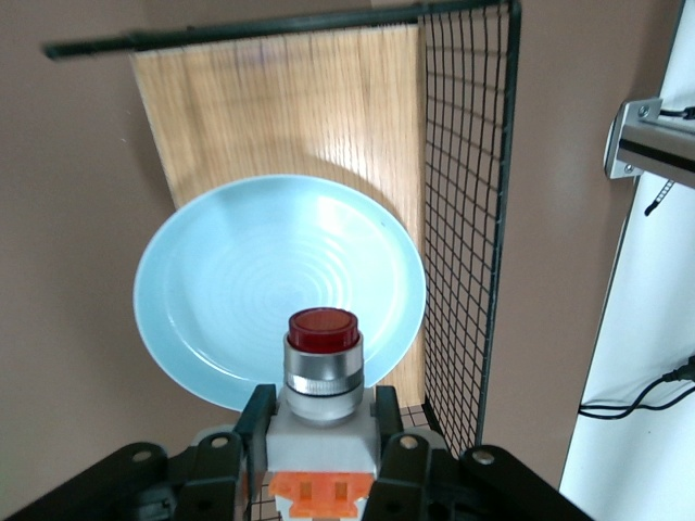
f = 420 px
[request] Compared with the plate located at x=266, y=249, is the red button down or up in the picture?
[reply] down
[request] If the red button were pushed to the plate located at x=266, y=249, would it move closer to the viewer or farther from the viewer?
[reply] farther
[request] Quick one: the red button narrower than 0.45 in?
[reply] no
